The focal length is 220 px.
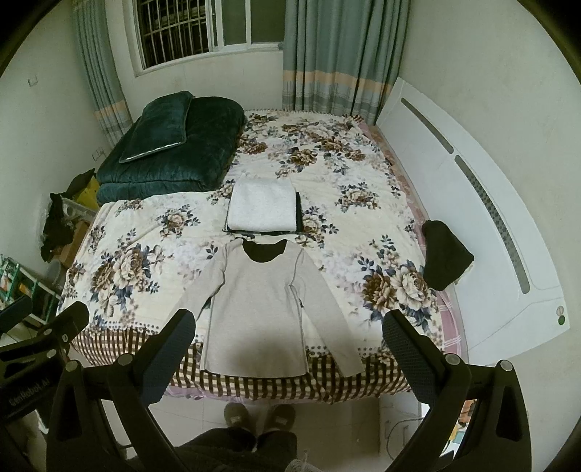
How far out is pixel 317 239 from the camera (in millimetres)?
824

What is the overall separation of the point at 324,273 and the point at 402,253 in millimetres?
342

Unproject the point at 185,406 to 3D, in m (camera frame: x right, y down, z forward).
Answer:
(-0.501, 0.794, 0.802)

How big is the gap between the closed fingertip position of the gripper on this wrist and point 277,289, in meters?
0.58

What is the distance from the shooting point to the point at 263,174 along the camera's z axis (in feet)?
3.29

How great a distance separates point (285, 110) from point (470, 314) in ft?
5.67

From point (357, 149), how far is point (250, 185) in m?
0.70

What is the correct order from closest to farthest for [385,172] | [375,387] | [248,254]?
[375,387] → [248,254] → [385,172]

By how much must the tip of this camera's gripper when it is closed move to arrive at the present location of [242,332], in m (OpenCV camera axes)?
(-0.134, 0.220, 0.488)

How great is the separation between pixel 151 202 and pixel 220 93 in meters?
1.19

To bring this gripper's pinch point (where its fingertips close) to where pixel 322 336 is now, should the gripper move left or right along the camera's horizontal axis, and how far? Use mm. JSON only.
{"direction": "right", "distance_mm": 105}

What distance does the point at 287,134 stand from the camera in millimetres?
1179

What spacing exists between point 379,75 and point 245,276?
1613 millimetres

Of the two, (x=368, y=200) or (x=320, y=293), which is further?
(x=368, y=200)

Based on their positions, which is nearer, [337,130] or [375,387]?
[375,387]

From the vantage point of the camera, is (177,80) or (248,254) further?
(177,80)

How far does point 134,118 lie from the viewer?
1541 mm

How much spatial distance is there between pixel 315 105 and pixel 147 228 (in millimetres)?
1460

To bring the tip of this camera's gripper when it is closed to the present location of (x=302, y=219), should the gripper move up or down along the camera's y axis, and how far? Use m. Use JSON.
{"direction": "up", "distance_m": 0.141}

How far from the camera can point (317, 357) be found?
587mm

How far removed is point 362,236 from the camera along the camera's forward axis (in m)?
0.83

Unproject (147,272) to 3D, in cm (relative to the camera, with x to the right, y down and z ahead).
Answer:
(-52.3, 9.9, 71.9)

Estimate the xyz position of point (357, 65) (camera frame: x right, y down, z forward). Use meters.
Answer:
(0.501, -1.276, 1.126)

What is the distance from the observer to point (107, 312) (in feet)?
2.02

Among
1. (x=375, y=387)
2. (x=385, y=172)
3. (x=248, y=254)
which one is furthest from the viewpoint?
(x=385, y=172)

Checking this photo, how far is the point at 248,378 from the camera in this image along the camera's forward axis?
54.9 cm

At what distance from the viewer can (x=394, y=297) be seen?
69.6cm
